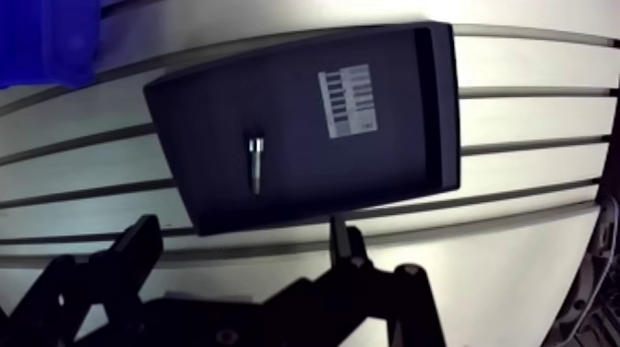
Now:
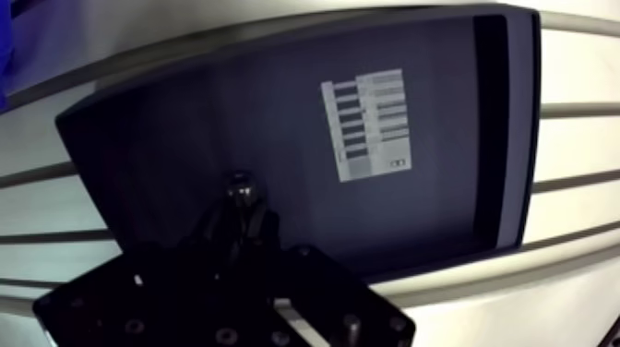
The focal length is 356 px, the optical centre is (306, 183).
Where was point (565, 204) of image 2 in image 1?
[501, 165]
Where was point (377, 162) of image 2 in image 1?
[354, 125]
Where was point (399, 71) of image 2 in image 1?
[367, 65]
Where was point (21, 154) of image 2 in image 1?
[93, 121]
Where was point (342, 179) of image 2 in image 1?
[331, 136]
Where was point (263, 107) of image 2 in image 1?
[281, 87]
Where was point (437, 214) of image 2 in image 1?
[398, 164]
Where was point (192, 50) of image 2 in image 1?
[236, 50]
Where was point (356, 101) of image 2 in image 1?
[340, 84]
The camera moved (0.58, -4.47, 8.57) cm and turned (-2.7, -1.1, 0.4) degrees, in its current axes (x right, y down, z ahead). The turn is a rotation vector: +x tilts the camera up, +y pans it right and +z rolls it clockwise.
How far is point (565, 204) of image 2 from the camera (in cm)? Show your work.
Same point in image 1: (501, 165)
Lens distortion: too large to triangulate
Depth ≈ 19.0 cm
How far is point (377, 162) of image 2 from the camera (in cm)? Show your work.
Same point in image 1: (354, 125)
Lens distortion: small
Without the rotation = (354, 125) rotated by (2.7, 1.1, -0.4) degrees = (361, 107)
Disparity in y = 107 − 162 = -55 px
Pixels from centre = 107 − 183 = -76 px
Depth = (focal length × move down − pixels from centre × move ahead) ÷ disparity = (356 × (-4.47) − (-76) × 8.57) ÷ (-55) = (-1591.32 − (-651.32)) ÷ (-55) = -940 ÷ (-55) = 17.1 cm
